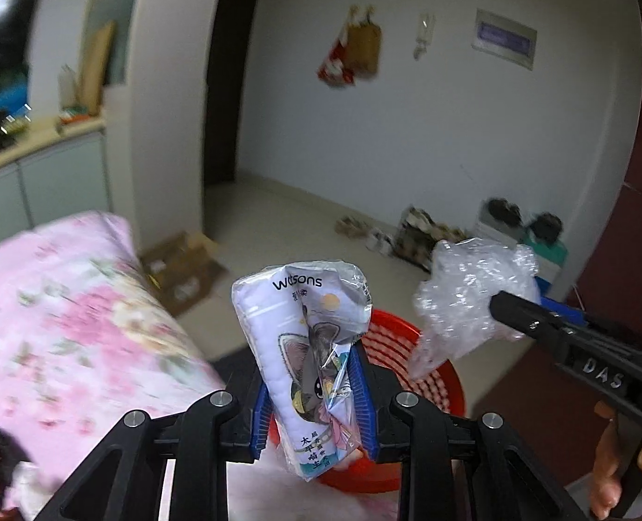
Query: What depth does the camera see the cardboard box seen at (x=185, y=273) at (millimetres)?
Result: Around 1019 millimeters.
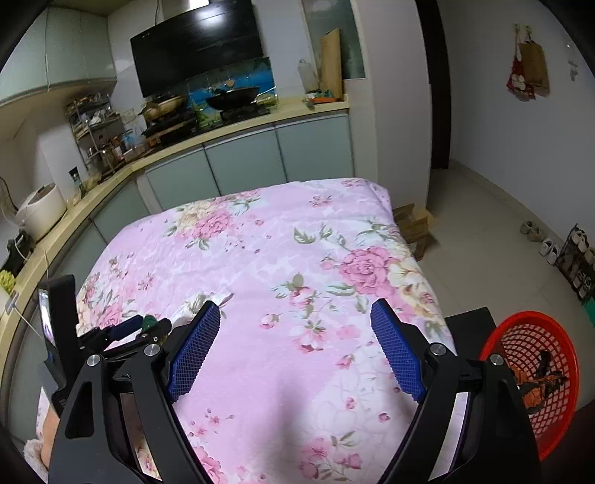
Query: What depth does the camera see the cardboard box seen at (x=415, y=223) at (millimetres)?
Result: Around 976 millimeters.
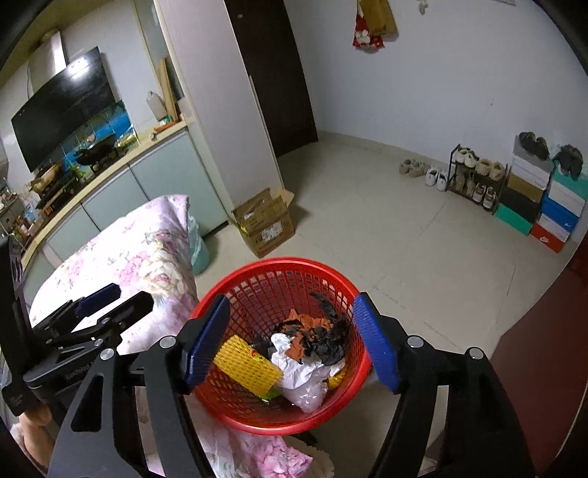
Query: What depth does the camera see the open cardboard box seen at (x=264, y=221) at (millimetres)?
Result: Around 1138 millimeters.
